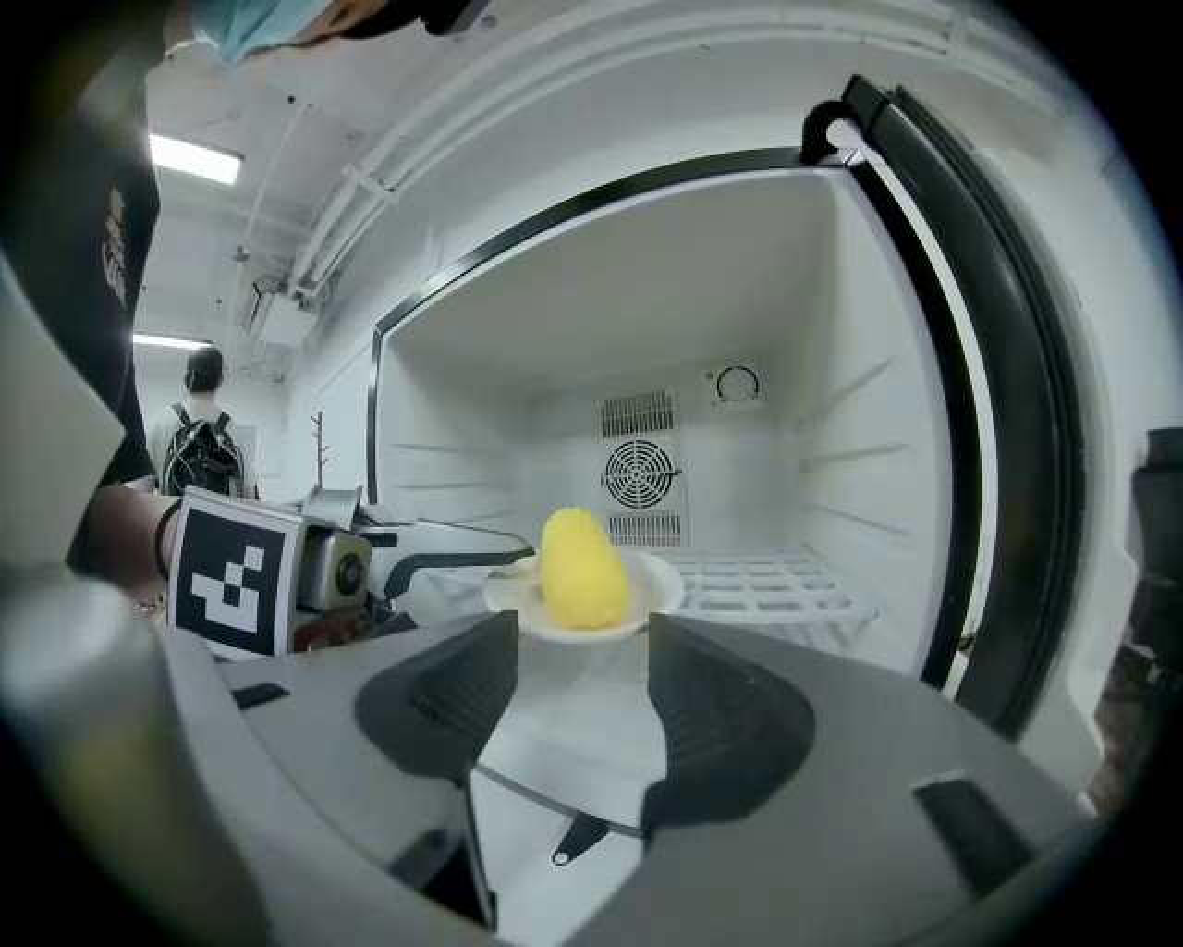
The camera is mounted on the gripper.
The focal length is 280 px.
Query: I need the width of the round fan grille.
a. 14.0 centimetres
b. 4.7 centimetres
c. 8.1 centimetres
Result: c. 8.1 centimetres
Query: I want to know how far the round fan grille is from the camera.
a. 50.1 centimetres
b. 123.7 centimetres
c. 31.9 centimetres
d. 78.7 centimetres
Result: c. 31.9 centimetres
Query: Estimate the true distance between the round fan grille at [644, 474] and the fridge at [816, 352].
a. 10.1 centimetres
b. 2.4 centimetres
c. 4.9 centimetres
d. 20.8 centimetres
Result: d. 20.8 centimetres
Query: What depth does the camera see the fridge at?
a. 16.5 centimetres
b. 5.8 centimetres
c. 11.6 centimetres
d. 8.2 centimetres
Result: a. 16.5 centimetres
